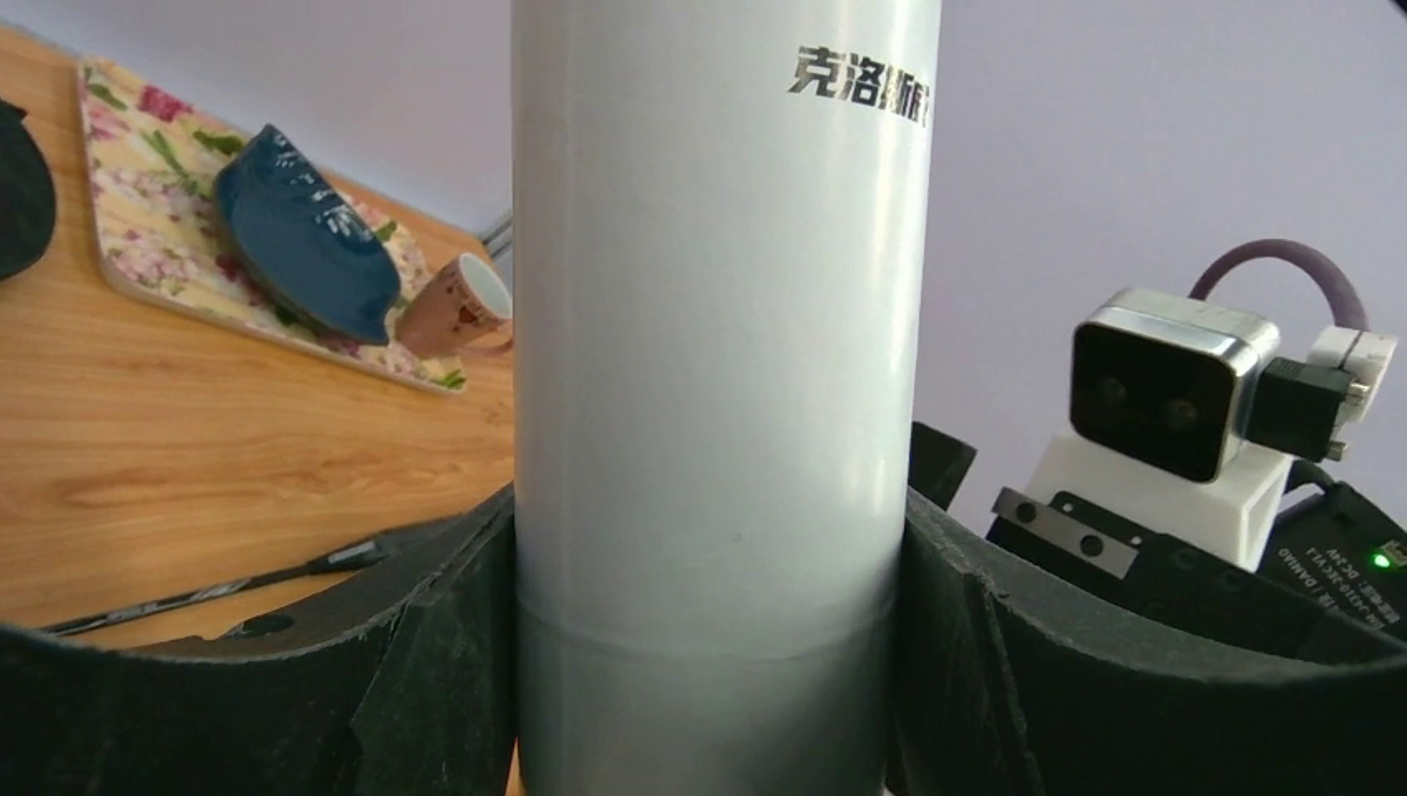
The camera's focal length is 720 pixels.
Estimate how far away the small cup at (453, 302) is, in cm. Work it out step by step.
Actual span ≈ 8.3 cm
Edge pixels: (453, 261), (453, 352)
Apparent span = 352 - 261 = 91 px
Depth = focal length × actual span / apparent span = 720 × 8.3 / 91 = 65.7 cm
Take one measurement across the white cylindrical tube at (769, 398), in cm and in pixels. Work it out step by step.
Actual span ≈ 5.4 cm
Edge pixels: (516, 398), (911, 398)
Apparent span = 911 - 516 = 395 px
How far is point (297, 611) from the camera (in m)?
0.08
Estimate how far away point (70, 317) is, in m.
0.38
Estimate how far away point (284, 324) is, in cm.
51.2
